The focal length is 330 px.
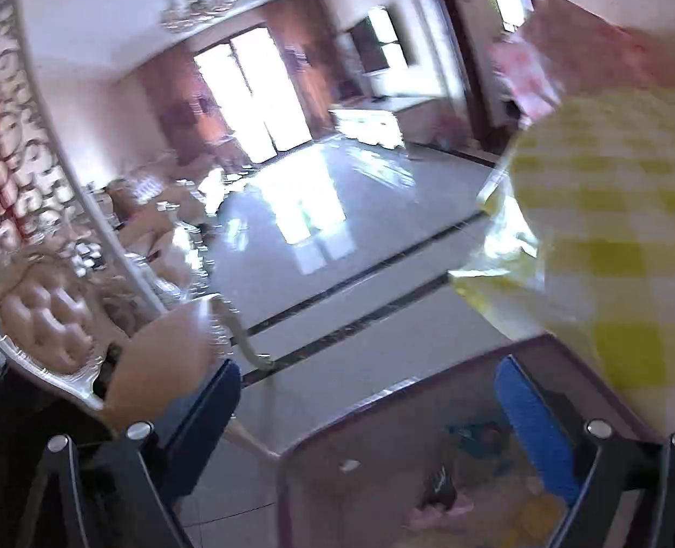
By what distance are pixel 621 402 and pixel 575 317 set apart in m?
0.080

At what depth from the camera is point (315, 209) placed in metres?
2.736

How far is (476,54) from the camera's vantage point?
2.111 m

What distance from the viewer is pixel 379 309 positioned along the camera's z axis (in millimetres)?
1500

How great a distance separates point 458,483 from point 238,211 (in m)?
3.638

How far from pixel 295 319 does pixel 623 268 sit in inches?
60.85

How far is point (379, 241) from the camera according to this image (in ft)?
6.468

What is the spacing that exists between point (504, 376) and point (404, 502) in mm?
229

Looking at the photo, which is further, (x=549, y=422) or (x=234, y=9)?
(x=234, y=9)

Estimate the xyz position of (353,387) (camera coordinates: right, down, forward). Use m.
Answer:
(0.053, 0.425, 1.199)

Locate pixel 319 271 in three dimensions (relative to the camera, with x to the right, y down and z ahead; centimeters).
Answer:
(-10.8, -1.6, 195.5)

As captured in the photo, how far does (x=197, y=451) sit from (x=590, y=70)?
1.475m

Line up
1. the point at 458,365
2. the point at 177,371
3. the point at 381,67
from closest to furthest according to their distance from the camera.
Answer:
the point at 458,365 < the point at 177,371 < the point at 381,67

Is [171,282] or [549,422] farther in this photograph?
[171,282]

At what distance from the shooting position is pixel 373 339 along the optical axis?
4.459 ft

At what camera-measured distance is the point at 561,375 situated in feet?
0.669

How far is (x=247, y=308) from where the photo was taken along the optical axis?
1933 mm

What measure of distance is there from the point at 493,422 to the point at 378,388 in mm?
954

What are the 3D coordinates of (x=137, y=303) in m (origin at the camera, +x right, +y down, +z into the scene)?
(-0.977, 0.144, 1.405)

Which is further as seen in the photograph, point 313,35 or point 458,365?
point 313,35

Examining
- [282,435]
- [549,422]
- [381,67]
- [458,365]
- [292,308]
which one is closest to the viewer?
[549,422]

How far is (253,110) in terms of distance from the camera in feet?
14.447

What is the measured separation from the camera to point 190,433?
0.080 m
